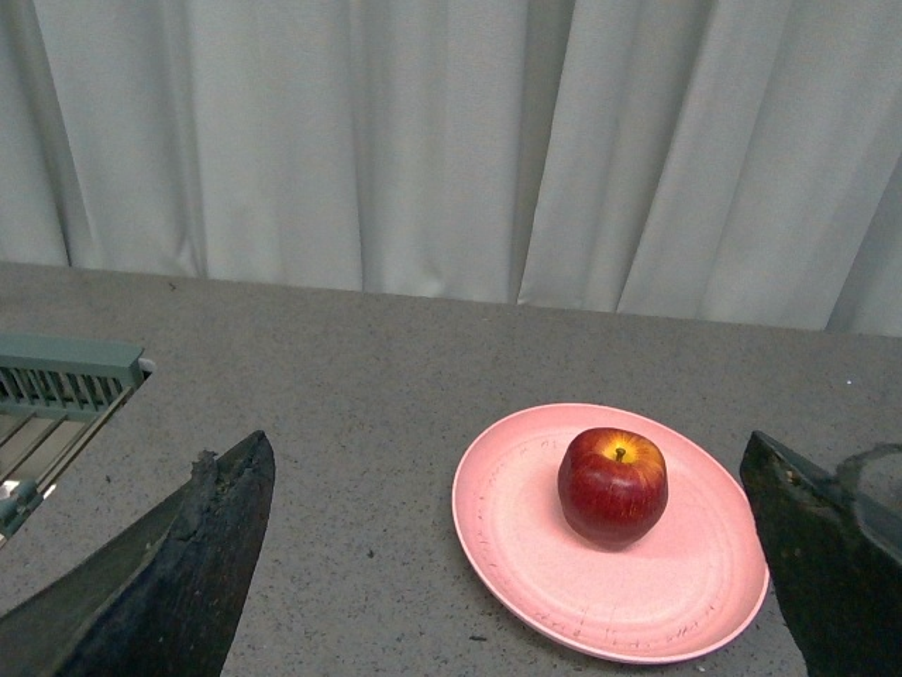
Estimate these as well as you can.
Within the frame, could more equal-width items be lined up side by side to the right of the apple than to its left?
Answer: no
A crop window starts centred on the image; to move it farther from the apple, should it slide right or left?
Answer: left
